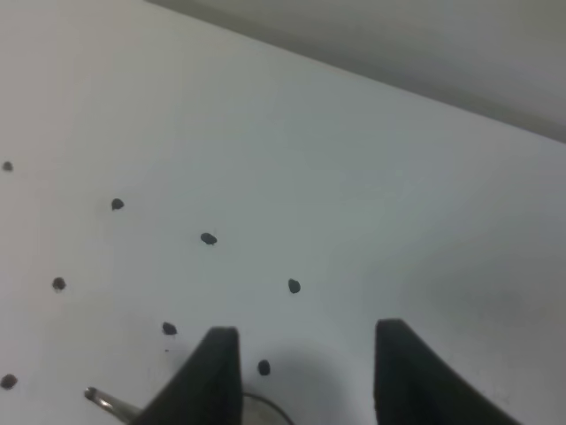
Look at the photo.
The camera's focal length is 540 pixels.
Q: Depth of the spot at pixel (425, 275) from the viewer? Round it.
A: Close to 41 cm.
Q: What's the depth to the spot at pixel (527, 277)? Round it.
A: It's 42 cm away.
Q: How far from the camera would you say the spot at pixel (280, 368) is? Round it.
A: About 38 cm.
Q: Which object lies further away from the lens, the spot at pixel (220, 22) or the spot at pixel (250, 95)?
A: That's the spot at pixel (220, 22).
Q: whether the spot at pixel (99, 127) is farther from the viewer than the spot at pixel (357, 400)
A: Yes.
